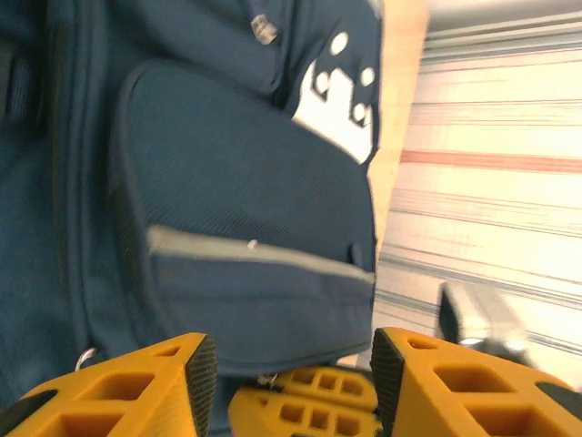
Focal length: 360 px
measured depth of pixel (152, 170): 153 mm.
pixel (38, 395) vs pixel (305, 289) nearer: Pixel (38, 395).
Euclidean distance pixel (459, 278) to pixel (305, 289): 553 mm.
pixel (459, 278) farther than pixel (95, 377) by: 590 mm.
